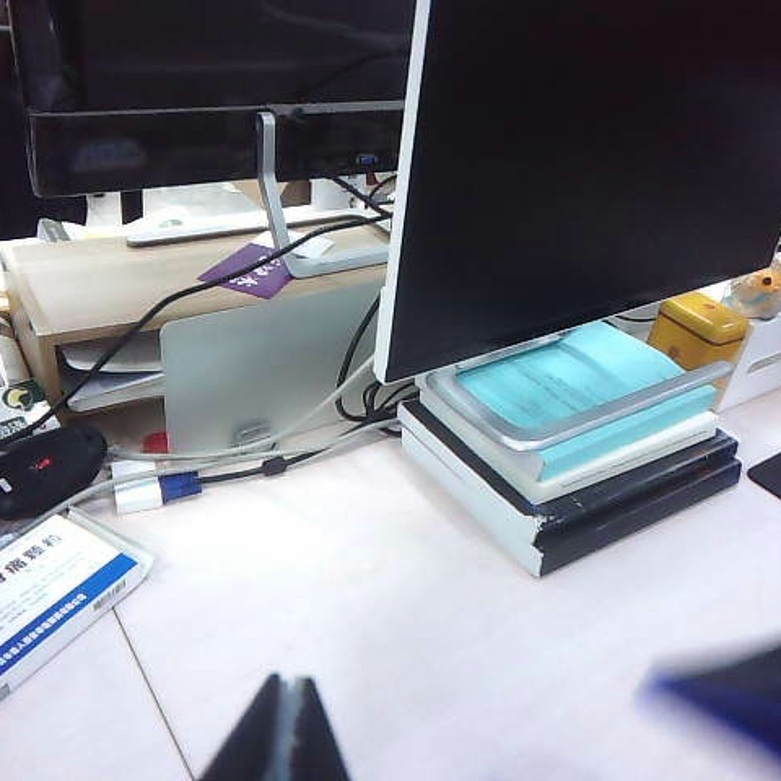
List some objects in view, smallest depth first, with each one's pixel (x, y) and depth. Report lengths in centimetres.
- thick book: [544, 537], 64.4 cm
- thick book: [106, 389], 70.2 cm
- black computer monitor: [124, 95], 70.3 cm
- wooden desk shelf: [61, 293], 72.2 cm
- turquoise notepad: [596, 365], 77.1 cm
- yellow tin box: [695, 329], 82.0 cm

